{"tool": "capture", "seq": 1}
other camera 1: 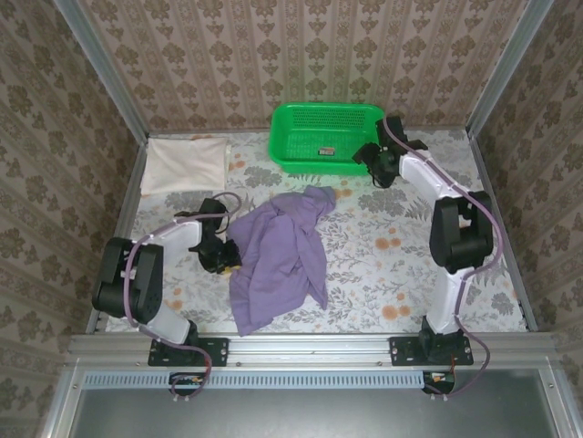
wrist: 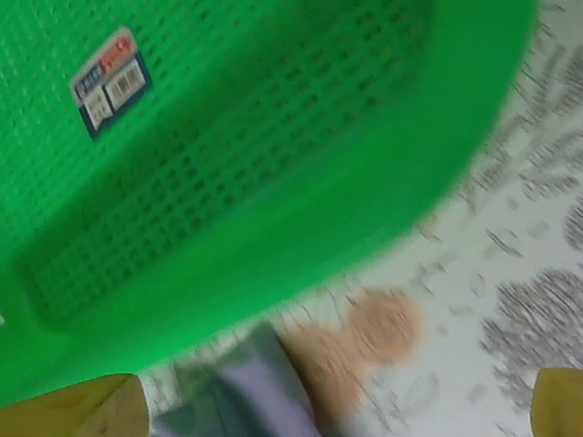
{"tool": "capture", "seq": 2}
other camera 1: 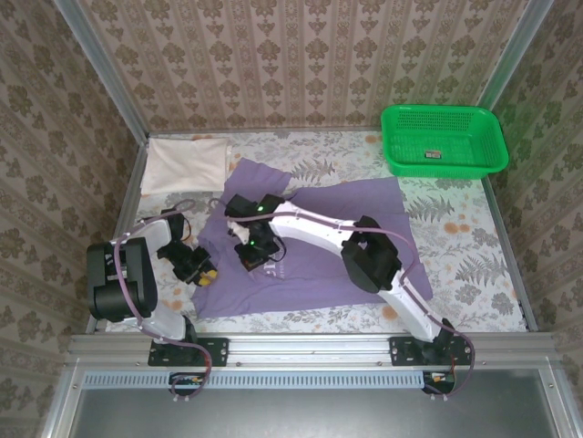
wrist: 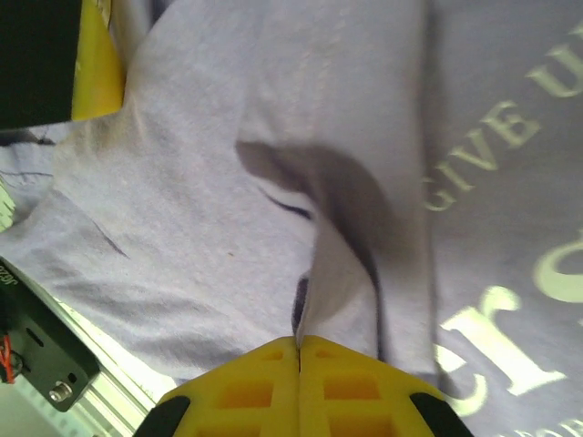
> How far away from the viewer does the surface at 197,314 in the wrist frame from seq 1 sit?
0.12 m
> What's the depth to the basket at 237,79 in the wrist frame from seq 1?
0.22 m
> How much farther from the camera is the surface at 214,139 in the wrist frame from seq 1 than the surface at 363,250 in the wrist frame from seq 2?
0.11 m
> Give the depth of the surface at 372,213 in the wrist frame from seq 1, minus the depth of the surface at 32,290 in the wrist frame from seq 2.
-0.12 m
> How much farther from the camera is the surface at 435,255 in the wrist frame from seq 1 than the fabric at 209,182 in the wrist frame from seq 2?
0.06 m
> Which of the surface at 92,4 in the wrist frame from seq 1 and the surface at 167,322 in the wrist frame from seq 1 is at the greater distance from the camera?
the surface at 92,4 in the wrist frame from seq 1
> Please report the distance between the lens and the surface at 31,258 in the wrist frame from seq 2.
0.18 m
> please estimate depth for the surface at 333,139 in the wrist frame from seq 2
0.11 m
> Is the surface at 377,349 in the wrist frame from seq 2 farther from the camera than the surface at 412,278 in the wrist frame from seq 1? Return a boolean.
false
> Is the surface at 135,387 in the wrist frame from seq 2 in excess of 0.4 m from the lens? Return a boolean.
false
